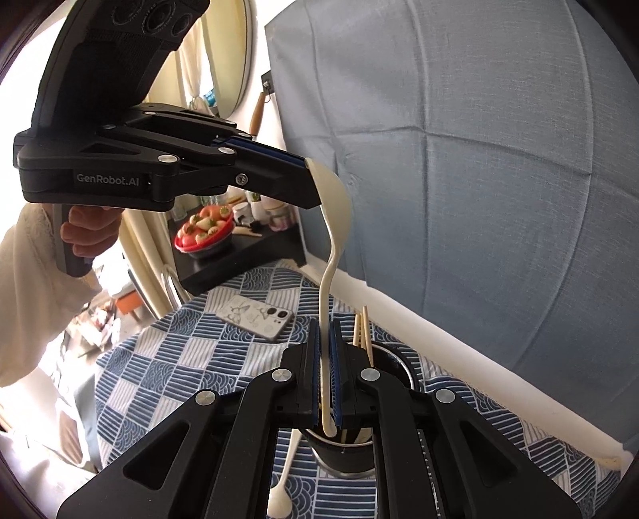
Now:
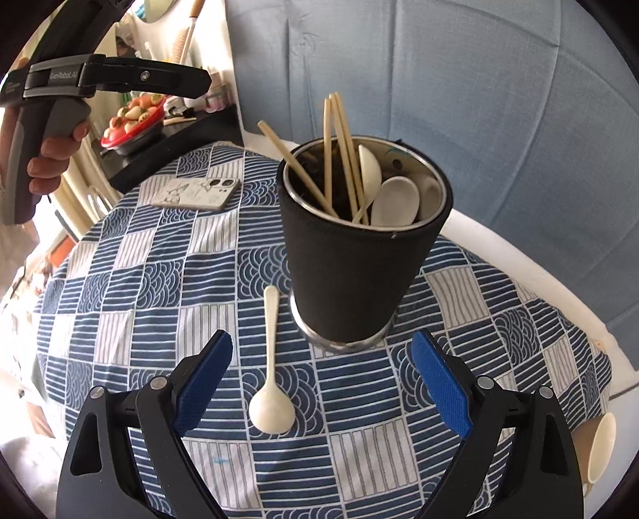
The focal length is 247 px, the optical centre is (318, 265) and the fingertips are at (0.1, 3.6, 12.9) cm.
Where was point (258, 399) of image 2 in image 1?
[270, 495]
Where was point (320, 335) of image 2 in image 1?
[326, 464]
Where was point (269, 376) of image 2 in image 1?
[281, 480]
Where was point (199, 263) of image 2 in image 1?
[248, 384]
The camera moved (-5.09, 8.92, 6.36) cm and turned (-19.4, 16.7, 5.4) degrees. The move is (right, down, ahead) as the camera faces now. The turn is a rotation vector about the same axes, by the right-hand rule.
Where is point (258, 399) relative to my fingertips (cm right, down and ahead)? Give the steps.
Match in image 1: (270, 495)
Lens distortion: large, but it mostly cancels out here
Without the rotation = (270, 495) rotated by (19.4, -16.7, -5.4) degrees = (224, 389)
Disparity in x = 224 - 258 = -34 px
Pixels from centre = 224 - 318 = -94 px
Depth = (focal length * move right - pixels from centre * move ahead) / disparity = (247 * (-5.09) - (-94) * 6.36) / (-34) = (-1257.23 - (-597.84)) / (-34) = -659.39 / (-34) = 19.4 cm
Right of the camera ~ -5.4 cm
Down from the camera ~ 12.1 cm
Offset = (right, down, depth) - fingertips = (-5.4, 12.1, 19.4) - (0.1, 3.6, 12.9) = (-5.5, 8.5, 6.5) cm
Between the fingers? no
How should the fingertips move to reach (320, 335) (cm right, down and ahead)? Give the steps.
Match in image 1: (326, 464)
Lens distortion: too large to triangulate
Depth ~ 23.0 cm
Right of the camera ~ 0.2 cm
Down from the camera ~ 6.7 cm
Offset = (right, down, depth) - fingertips = (0.2, 6.7, 23.0) - (0.1, 3.6, 12.9) = (0.1, 3.1, 10.1) cm
Between the fingers? no
